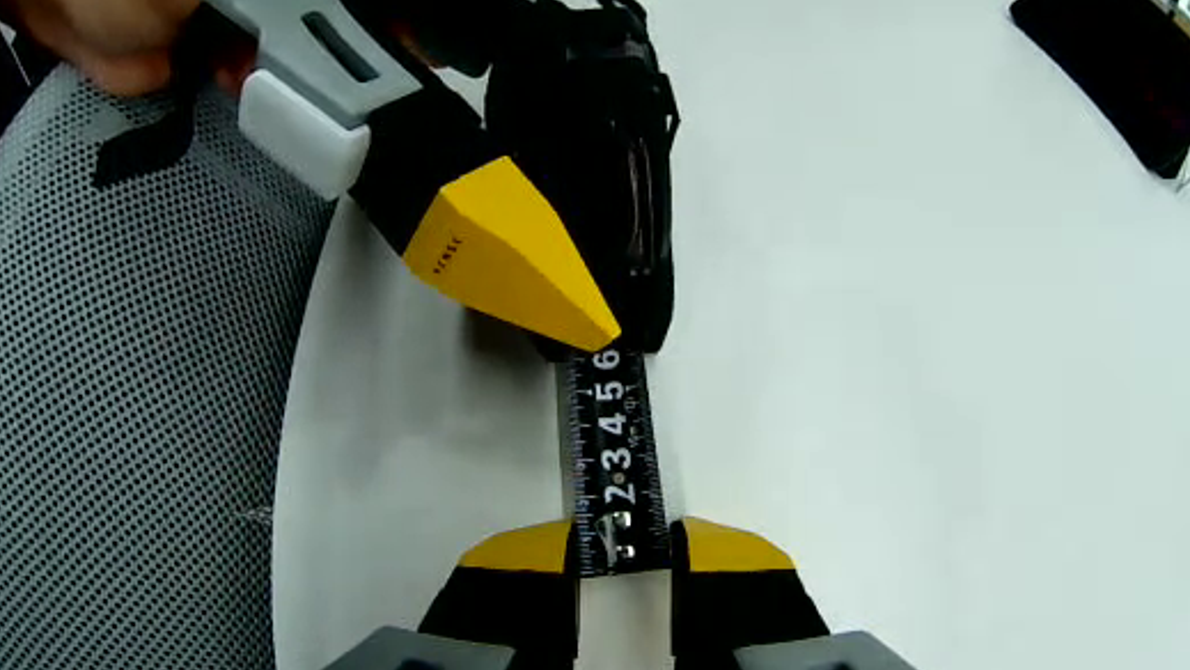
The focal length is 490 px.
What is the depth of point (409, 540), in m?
0.12
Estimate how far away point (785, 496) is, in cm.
13.0
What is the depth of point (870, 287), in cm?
16.6
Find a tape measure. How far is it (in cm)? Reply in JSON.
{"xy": [617, 512], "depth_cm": 10.8}
